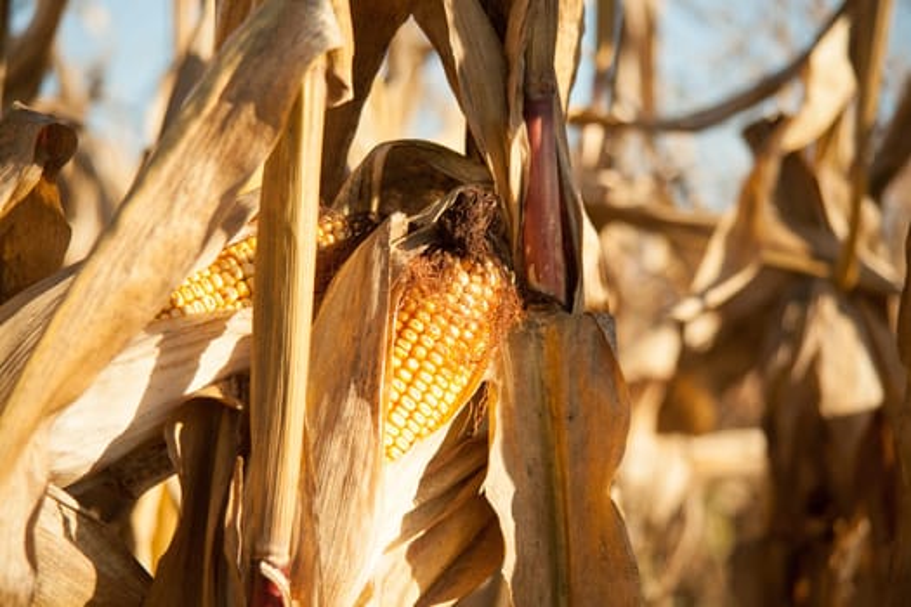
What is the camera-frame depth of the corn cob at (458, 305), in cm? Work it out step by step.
Edge pixels: (472, 185), (436, 432)
True size parallel to the image plane ≈ 10.7 cm
Size in the image = √((472 − 436)² + (432 − 185)²) = 250 px
Focal length ≈ 2790 px
Depth = focal length × true size ÷ size in the image = 2790 × 10.7 ÷ 250 = 119.4 cm
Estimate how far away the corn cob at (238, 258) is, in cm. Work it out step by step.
Edge pixels: (157, 318), (379, 221)
True size parallel to the image plane ≈ 10.5 cm
Size in the image = √((379 − 157)² + (318 − 221)²) = 242 px
Depth = focal length × true size ÷ size in the image = 2790 × 10.5 ÷ 242 = 121.1 cm
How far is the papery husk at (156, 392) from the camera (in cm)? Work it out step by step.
Edge pixels: (47, 454), (251, 310)
True size parallel to the image plane ≈ 10.6 cm
Size in the image = √((251 − 47)² + (454 − 310)²) = 250 px
Depth = focal length × true size ÷ size in the image = 2790 × 10.6 ÷ 250 = 118.3 cm
